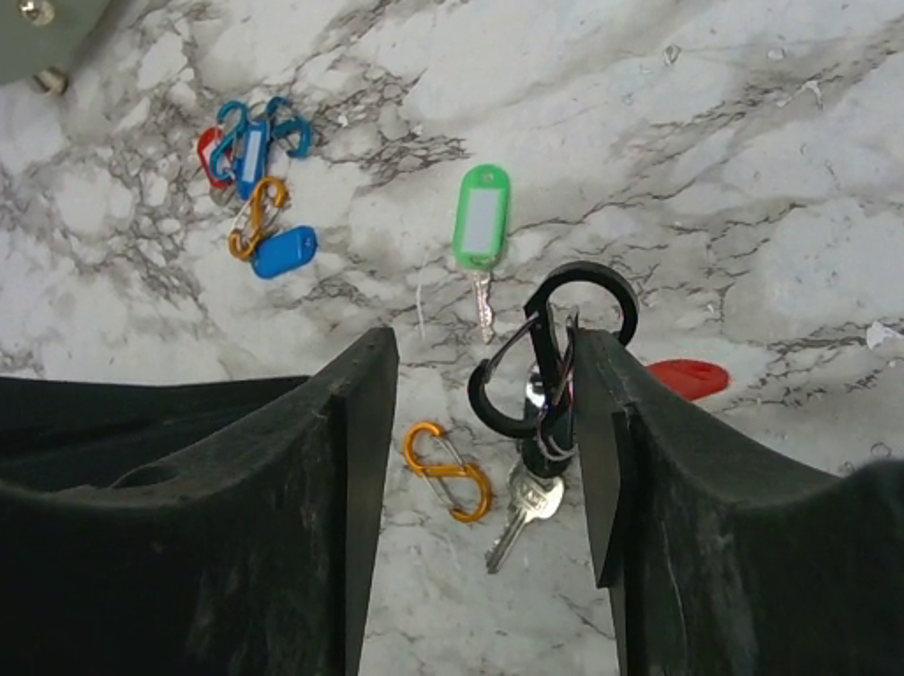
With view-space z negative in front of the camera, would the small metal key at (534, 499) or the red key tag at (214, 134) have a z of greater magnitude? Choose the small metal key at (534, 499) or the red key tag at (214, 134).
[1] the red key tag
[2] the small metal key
[1] the red key tag
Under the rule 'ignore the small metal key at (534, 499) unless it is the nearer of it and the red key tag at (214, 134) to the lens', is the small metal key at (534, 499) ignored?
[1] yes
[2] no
[2] no
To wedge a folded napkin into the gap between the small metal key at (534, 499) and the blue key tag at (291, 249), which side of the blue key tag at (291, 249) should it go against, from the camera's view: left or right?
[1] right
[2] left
[1] right
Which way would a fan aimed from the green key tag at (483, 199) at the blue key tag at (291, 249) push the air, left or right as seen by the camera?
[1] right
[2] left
[2] left
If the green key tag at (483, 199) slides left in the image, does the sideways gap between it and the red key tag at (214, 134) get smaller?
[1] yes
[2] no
[1] yes
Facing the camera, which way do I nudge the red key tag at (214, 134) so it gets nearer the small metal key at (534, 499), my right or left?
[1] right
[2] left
[2] left
